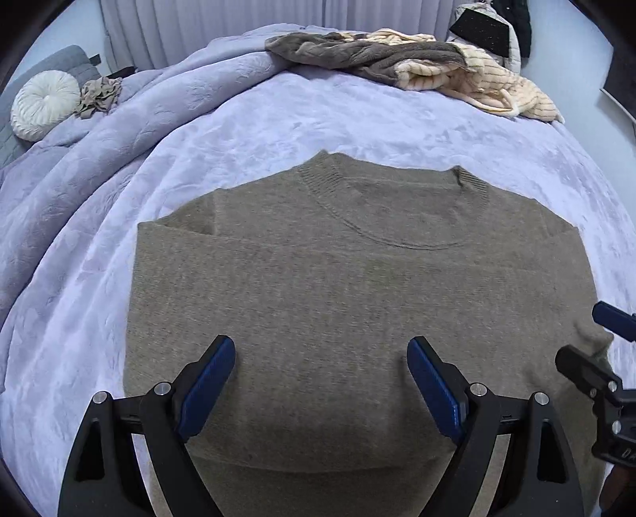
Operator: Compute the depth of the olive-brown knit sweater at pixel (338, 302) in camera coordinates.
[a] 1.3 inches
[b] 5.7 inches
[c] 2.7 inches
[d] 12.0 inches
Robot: b
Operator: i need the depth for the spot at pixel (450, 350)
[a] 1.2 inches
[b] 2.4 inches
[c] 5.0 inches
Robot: c
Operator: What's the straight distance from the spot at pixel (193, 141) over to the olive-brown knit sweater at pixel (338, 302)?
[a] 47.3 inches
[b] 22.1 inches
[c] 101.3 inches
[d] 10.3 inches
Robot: d
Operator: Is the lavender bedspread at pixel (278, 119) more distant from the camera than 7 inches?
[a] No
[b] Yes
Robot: b
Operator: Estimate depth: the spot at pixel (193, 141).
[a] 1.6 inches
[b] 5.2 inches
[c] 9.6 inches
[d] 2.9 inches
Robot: c
